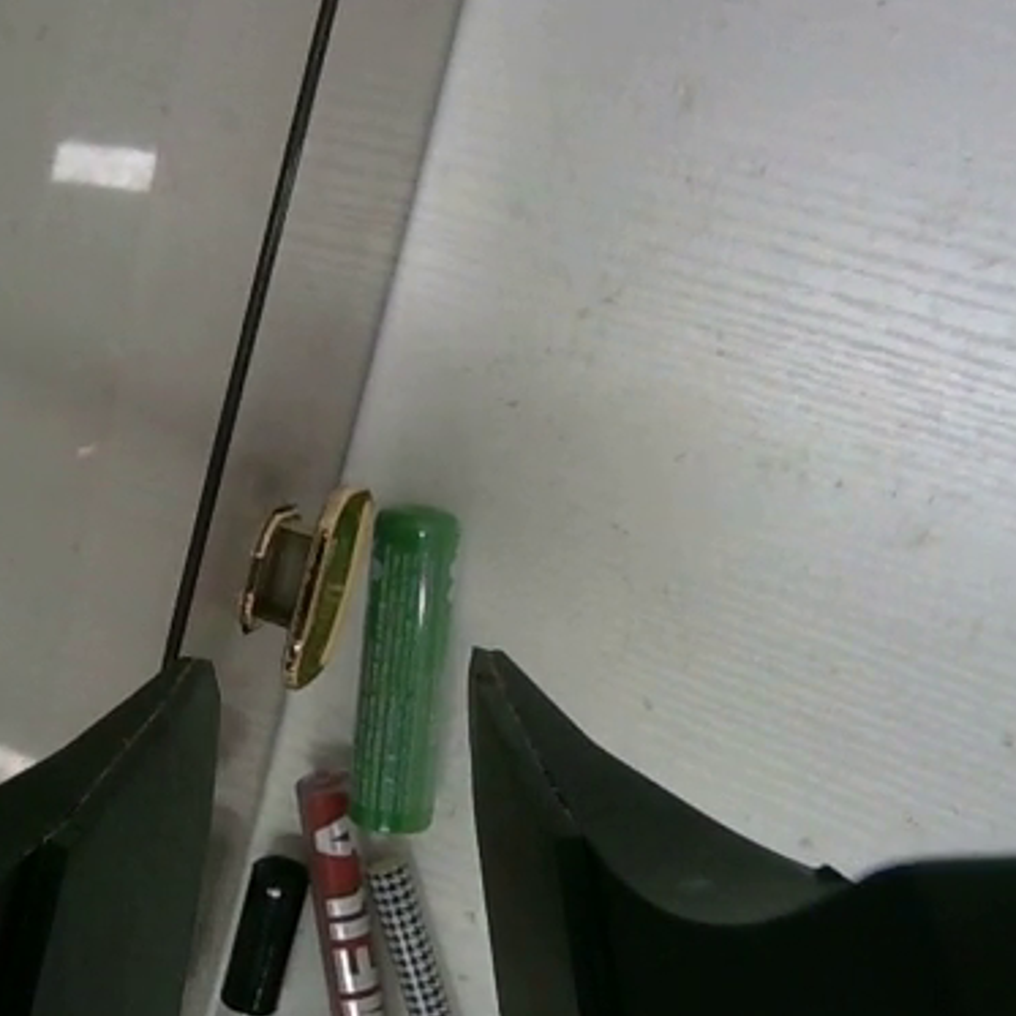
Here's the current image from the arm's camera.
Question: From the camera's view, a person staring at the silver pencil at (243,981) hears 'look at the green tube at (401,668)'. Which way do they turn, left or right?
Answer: Right.

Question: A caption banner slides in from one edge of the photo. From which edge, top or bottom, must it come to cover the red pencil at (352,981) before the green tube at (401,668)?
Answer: Bottom.

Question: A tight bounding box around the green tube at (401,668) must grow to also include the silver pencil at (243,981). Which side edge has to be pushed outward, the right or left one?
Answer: Left.

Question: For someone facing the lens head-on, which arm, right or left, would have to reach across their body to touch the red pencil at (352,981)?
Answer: Left.

